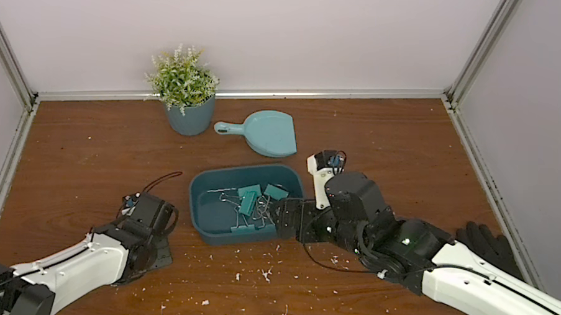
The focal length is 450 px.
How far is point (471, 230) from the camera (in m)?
0.96
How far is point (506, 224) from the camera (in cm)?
103.0
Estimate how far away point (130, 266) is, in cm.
67.2
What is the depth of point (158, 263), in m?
0.84
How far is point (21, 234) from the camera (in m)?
0.99
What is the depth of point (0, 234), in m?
0.99
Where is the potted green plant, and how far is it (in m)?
(181, 78), 1.029 m
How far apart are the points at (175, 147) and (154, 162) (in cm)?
7.8
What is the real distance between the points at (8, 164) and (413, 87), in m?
1.11
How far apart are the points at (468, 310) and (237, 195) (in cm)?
57.0
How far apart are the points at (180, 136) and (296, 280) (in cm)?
45.3
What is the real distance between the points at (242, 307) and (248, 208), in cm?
20.8
